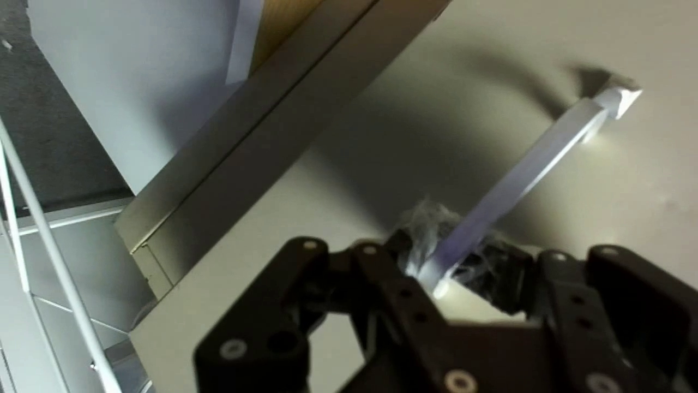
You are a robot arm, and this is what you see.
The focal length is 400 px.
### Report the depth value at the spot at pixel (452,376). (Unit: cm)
6.9 cm

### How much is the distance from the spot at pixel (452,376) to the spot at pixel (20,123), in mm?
1288 mm

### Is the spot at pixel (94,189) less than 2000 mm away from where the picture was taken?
yes

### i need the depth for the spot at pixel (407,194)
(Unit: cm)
22.3 cm

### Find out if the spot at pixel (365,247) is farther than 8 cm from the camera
yes

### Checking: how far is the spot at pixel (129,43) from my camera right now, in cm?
47.3 cm

